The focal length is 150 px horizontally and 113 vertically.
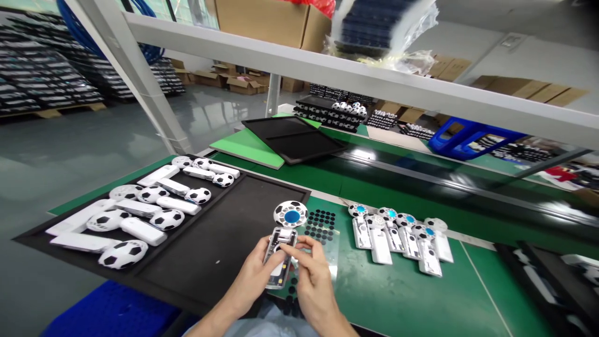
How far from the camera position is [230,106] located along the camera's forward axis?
4.704 metres

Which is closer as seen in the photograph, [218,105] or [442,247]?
[442,247]

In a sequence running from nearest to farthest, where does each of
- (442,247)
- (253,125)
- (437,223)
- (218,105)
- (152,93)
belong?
(152,93) < (442,247) < (437,223) < (253,125) < (218,105)

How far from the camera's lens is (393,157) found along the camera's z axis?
1.248 metres

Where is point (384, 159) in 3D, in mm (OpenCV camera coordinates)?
(718, -78, 1308)

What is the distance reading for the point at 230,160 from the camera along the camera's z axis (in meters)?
0.680

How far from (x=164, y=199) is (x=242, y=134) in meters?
0.523

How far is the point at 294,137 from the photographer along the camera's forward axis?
79.9cm

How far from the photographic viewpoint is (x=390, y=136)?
1.289m

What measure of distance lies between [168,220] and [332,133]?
45.91 inches

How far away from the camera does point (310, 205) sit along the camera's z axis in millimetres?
524

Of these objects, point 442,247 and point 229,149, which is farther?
point 229,149

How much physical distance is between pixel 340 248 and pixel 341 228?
7.4cm

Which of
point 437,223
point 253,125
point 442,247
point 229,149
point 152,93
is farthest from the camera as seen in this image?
point 253,125

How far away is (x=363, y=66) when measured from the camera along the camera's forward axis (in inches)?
10.21

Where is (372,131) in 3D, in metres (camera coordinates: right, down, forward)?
(0.610, -0.402, 1.304)

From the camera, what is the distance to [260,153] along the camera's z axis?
675 mm

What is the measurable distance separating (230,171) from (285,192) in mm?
226

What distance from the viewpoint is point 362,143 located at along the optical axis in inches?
49.13

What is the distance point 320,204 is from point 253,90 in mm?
3888

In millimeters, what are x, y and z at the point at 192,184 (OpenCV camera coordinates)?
(-387, 85, 504)

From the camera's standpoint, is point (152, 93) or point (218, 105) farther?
point (218, 105)

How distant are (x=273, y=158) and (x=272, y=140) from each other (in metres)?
0.148
